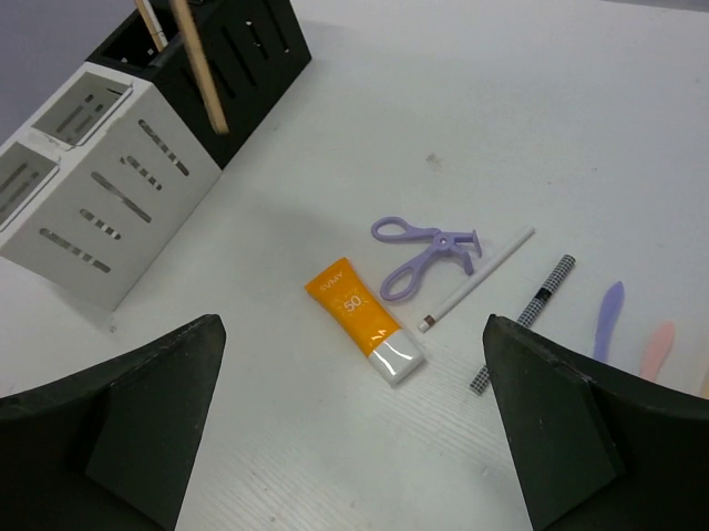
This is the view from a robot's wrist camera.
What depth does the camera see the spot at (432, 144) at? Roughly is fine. around 429mm
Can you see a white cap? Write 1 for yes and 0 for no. 1
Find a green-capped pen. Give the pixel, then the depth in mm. I can't find the green-capped pen in this picture.
